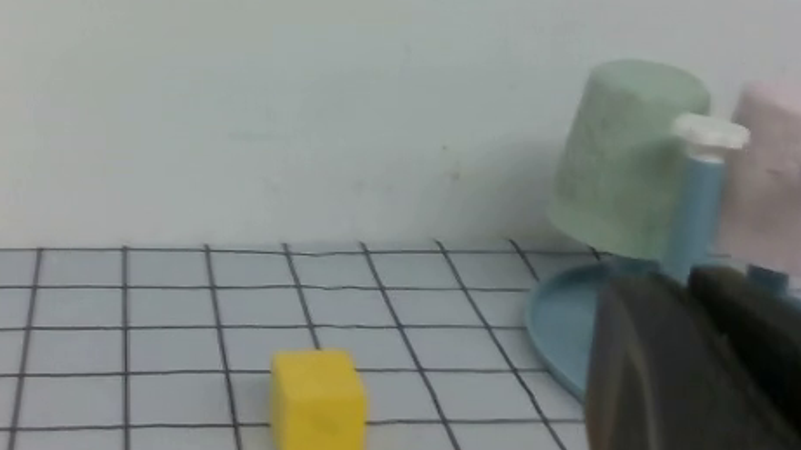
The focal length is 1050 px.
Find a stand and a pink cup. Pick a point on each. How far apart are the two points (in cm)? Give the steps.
Stand: at (567, 317), depth ≈ 58.7 cm
Pink cup: at (781, 171), depth ≈ 49.0 cm
Gap in the image plane ≈ 11.4 cm
Depth gap = 58.7 - 49.0 = 9.7 cm
Straight-line distance = √(gap in the image plane² + depth gap²) = √(11.4² + 9.7²) = 15.0 cm
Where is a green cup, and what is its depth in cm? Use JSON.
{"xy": [621, 153], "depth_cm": 51.8}
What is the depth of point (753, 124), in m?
0.497
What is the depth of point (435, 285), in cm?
61.6
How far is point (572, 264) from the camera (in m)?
0.653
